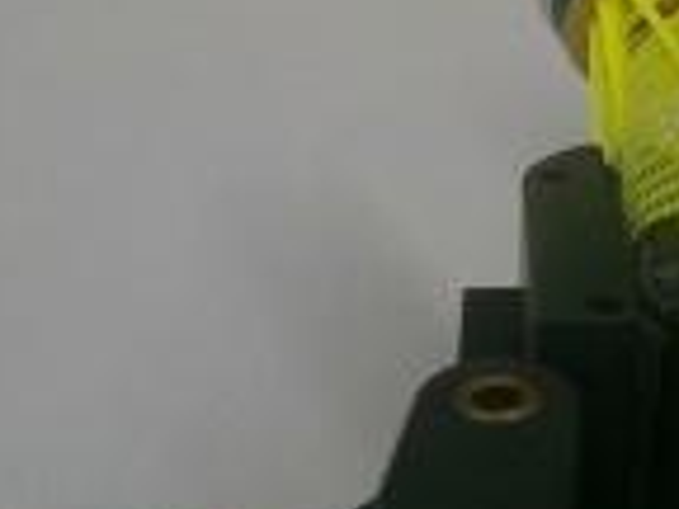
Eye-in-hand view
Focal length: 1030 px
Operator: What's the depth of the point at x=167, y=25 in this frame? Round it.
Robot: 24 centimetres
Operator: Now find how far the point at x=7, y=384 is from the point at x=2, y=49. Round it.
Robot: 9 centimetres
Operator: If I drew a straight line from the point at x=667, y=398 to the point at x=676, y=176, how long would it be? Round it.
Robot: 3 centimetres
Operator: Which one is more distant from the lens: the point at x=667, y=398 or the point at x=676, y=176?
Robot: The point at x=676, y=176
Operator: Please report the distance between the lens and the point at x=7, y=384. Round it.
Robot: 18 centimetres
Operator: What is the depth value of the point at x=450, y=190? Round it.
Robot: 21 centimetres
